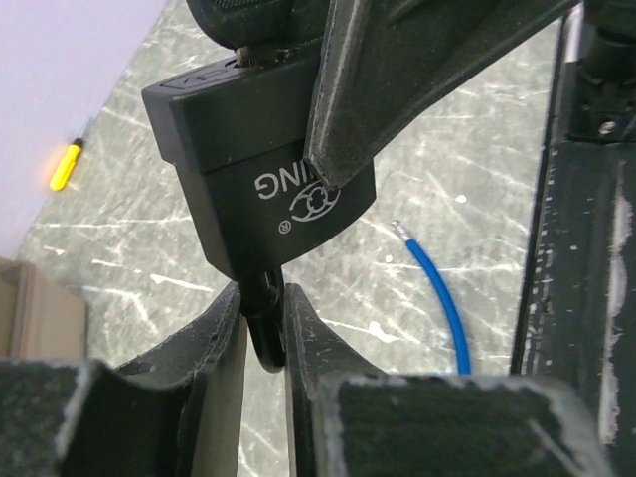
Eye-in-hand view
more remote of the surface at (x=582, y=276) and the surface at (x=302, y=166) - the surface at (x=582, y=276)
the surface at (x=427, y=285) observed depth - 45.8 cm
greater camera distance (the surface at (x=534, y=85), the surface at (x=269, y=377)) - the surface at (x=534, y=85)
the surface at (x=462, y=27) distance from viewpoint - 10.2 cm
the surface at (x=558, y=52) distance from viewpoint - 55.0 cm
